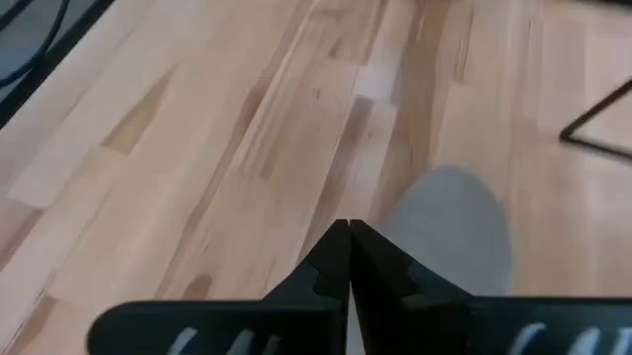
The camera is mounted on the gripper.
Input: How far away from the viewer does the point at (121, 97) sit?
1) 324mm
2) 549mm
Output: 1
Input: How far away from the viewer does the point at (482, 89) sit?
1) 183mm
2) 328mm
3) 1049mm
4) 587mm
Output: 2
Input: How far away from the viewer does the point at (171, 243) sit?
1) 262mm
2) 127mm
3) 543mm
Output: 1
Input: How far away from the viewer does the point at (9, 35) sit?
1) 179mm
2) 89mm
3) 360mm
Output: 3
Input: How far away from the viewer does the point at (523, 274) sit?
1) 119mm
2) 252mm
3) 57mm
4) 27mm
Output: 2
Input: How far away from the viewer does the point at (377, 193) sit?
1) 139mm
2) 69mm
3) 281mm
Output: 3
